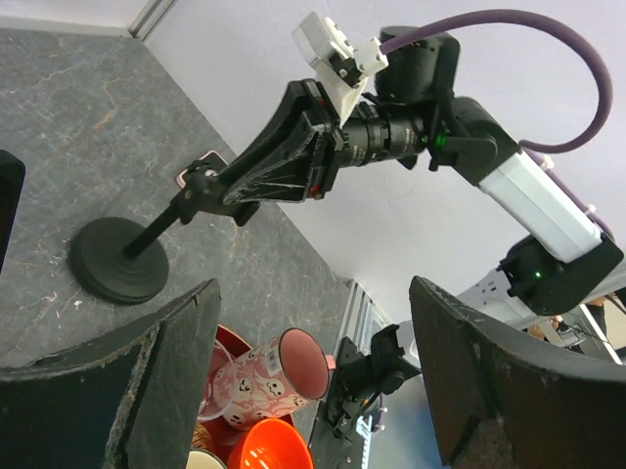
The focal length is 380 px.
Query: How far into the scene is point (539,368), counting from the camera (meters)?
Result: About 0.062 meters from the camera.
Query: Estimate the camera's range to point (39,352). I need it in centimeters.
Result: The camera is 34.7 centimeters from point (39,352).
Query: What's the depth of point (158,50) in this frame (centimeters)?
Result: I'd estimate 80.8 centimeters.
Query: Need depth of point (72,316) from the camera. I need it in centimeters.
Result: 38.7 centimeters from the camera.
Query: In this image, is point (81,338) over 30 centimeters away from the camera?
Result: Yep.
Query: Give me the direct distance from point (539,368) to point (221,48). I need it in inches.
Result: They're about 33.9 inches apart.
